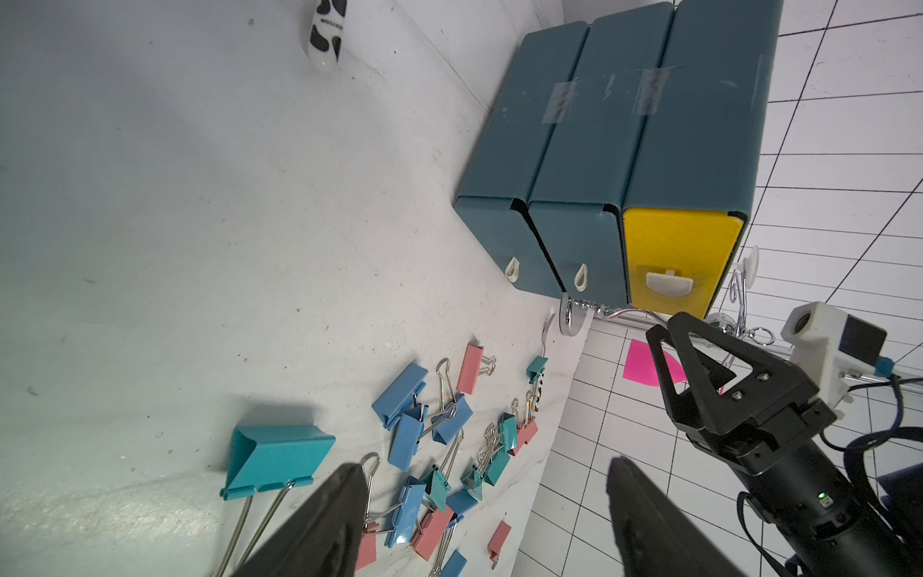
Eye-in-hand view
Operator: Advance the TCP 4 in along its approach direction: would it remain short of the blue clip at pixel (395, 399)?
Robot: yes
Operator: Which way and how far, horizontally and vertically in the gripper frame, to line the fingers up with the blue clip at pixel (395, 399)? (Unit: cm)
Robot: left by 6.9 cm, down by 11.4 cm
